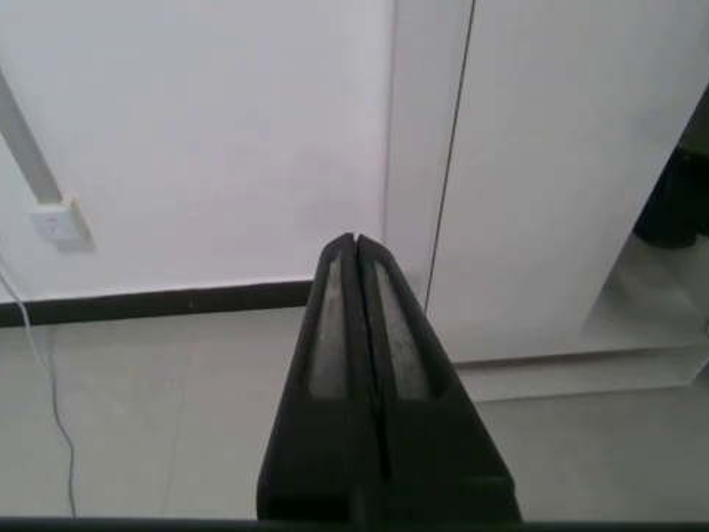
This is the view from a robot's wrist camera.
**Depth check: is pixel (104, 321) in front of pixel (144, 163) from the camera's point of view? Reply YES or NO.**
NO

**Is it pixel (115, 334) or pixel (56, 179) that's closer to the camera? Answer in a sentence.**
Pretty sure it's pixel (56, 179).

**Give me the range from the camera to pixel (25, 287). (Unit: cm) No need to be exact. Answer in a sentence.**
It's roughly 76 cm from the lens.

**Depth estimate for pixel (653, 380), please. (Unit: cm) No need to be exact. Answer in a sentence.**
That's 80 cm.

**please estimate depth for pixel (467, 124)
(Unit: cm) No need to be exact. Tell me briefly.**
Roughly 41 cm.

